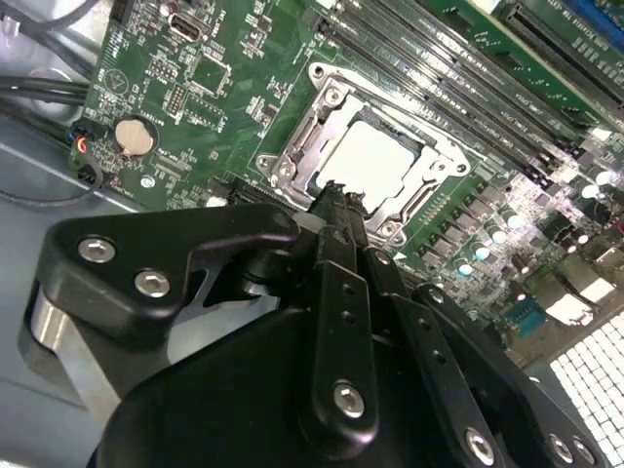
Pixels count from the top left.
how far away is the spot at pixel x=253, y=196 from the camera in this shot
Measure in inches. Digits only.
8.7
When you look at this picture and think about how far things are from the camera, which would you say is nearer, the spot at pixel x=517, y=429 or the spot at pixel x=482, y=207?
spot at pixel x=517, y=429
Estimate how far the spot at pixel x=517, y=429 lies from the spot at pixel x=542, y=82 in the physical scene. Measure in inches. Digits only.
6.0
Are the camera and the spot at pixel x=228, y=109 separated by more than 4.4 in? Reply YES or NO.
YES.
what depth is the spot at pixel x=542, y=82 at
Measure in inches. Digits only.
6.7
